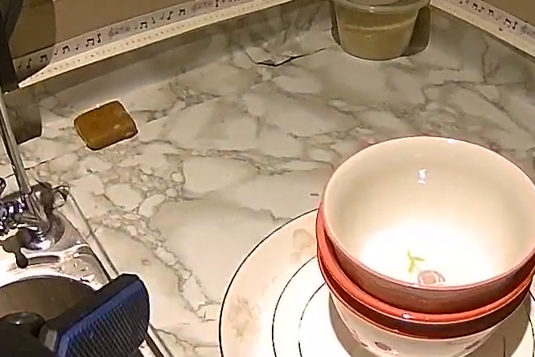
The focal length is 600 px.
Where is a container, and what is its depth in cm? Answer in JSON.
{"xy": [371, 32], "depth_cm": 66.2}
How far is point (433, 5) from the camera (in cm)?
68.3
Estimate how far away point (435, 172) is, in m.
0.345
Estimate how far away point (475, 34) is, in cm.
65.1
